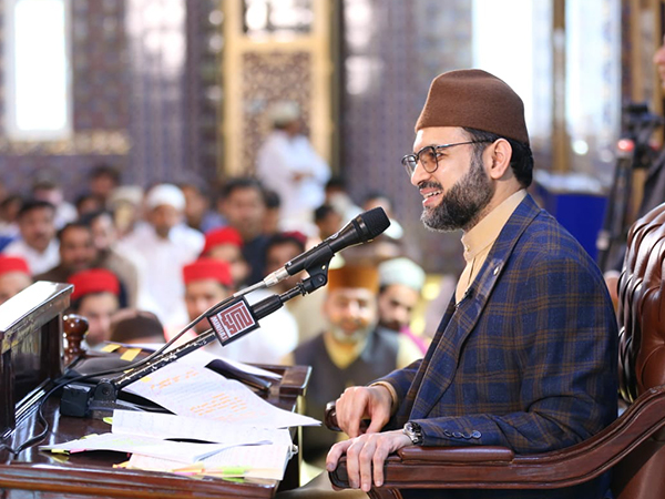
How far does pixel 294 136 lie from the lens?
19.1 m

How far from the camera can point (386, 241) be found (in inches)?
478

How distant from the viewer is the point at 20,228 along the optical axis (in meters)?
13.1

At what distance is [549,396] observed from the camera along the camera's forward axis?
3.42 m

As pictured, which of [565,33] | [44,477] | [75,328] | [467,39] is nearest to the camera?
[44,477]

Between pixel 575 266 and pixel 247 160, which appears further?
pixel 247 160

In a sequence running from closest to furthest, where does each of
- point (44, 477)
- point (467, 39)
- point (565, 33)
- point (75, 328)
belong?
1. point (44, 477)
2. point (75, 328)
3. point (565, 33)
4. point (467, 39)

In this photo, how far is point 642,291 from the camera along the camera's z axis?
3.84 m

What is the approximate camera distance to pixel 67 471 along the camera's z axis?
319 centimetres

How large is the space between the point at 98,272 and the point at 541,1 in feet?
23.4

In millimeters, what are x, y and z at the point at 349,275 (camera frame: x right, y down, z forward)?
(66, 100, 8258)

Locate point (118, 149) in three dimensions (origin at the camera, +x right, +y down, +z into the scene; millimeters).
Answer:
(-2051, -959, 20599)

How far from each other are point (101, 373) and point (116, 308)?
16.4 ft

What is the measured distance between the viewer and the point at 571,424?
338 centimetres

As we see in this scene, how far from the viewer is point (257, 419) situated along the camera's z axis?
378 centimetres

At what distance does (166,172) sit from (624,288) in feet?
52.7

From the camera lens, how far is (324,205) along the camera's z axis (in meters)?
13.9

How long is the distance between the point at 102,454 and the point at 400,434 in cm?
47

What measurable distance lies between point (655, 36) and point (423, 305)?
5187 millimetres

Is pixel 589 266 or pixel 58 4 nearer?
pixel 589 266

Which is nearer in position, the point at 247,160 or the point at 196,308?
the point at 196,308

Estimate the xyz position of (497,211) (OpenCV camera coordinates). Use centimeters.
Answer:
(29, -7, 380)

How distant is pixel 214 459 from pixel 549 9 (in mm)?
12032
